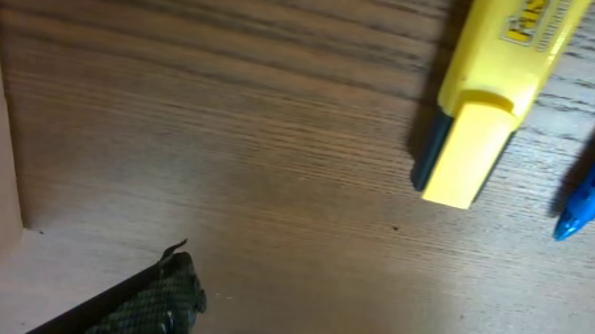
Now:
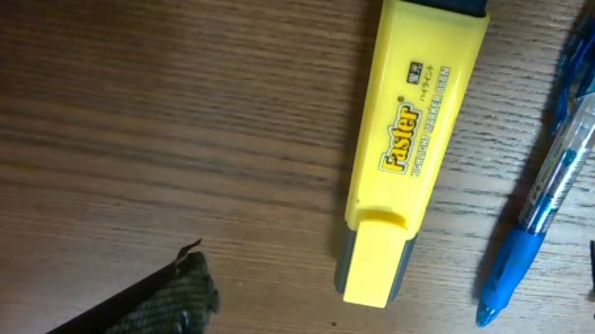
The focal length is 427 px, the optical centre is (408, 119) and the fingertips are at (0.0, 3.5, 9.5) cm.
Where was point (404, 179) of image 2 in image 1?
[526, 53]
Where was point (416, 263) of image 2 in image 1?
[499, 166]
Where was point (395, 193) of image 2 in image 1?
[510, 70]
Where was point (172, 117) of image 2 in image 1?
out of view
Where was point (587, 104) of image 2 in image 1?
out of view
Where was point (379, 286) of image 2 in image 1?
[466, 183]
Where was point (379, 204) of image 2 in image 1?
[488, 84]
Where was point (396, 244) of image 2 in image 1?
[498, 134]
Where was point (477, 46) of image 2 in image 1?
out of view
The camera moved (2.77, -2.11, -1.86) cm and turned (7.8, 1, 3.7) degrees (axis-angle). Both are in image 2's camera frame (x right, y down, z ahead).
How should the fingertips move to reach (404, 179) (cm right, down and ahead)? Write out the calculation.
Same point in image 1: (526, 53)
Lens distortion: small
With the camera's turn undone = (526, 53) rotated by (-7.8, -1, -3.7) degrees = (514, 105)
Parallax in x = 514 − 404 = 110 px
Pixels from centre = 514 − 408 = 106 px
Depth = (focal length × move right − pixels from centre × move ahead) / parallax = (427 × 2.77 − 106 × (-1.86)) / 110 = (1182.79 − (-197.16)) / 110 = 1379.95 / 110 = 12.5 cm
Right of the camera = (x − centre x) × depth / focal length = (404 − 408) × 12.5 / 427 = -0.1 cm
Down from the camera = (y − centre y) × depth / focal length = (179 − 119) × 12.5 / 427 = 1.8 cm
From the fingertips = (right, down, depth) − fingertips = (-0.1, 1.8, 12.5) − (0.0, 3.5, 9.5) = (-0.1, -1.7, 3.0) cm
Between the fingers? no
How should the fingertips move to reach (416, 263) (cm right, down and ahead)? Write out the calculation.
Same point in image 1: (499, 166)
Lens distortion: small
With the camera's turn undone = (499, 166) rotated by (-7.8, -1, -3.7) degrees = (498, 220)
Parallax in x = 498 − 416 = 82 px
Pixels from centre = 498 − 408 = 90 px
Depth = (focal length × move right − pixels from centre × move ahead) / parallax = (427 × 2.77 − 90 × (-1.86)) / 82 = (1182.79 − (-167.4)) / 82 = 1350.19 / 82 = 16.5 cm
Right of the camera = (x − centre x) × depth / focal length = (416 − 408) × 16.5 / 427 = 0.3 cm
Down from the camera = (y − centre y) × depth / focal length = (263 − 119) × 16.5 / 427 = 5.6 cm
From the fingertips = (right, down, depth) − fingertips = (0.3, 5.6, 16.5) − (0.0, 3.5, 9.5) = (0.3, 2.1, 7.0) cm
Between the fingers? no
